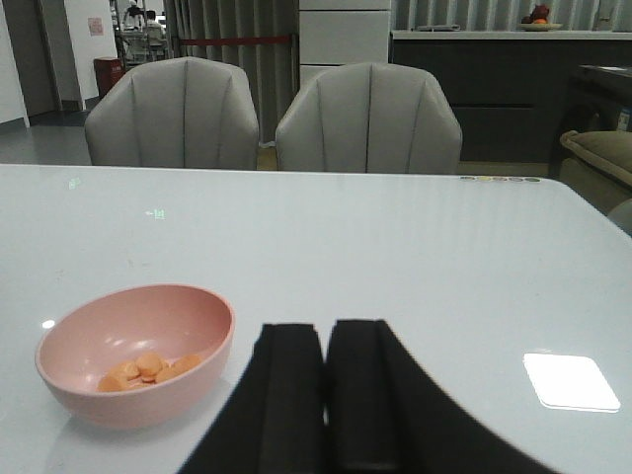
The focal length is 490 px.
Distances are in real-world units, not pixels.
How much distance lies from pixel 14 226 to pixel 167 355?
0.431 meters

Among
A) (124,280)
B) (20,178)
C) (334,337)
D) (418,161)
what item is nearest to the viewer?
(334,337)

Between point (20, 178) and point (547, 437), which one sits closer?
point (547, 437)

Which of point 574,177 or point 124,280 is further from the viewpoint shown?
point 574,177

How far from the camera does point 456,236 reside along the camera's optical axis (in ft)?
2.142

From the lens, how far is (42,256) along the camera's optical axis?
591mm

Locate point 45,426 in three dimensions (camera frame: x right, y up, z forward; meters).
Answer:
(-0.187, -0.141, 0.344)

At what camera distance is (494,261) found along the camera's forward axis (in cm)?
58.6

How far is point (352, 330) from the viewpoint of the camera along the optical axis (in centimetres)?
11.4

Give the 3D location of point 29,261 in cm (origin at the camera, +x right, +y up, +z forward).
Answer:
(-33.6, -4.2, 58.0)

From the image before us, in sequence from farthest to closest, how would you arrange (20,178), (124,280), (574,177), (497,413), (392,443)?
(574,177) > (20,178) > (124,280) > (497,413) > (392,443)

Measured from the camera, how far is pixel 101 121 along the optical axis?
134.0 centimetres

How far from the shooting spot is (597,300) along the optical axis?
0.503 meters

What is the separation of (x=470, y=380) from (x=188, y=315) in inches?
9.26

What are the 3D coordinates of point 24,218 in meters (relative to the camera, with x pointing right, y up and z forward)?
(-0.414, 0.010, 0.704)

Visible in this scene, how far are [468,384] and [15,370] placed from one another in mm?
365

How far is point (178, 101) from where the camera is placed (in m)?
1.421

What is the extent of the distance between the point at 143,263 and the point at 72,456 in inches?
11.08

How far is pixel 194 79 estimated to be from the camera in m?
1.408

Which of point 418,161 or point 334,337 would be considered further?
point 418,161

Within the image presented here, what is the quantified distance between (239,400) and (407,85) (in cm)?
130.1

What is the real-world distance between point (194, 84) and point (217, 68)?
0.270ft

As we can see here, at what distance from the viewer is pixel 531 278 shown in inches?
21.46
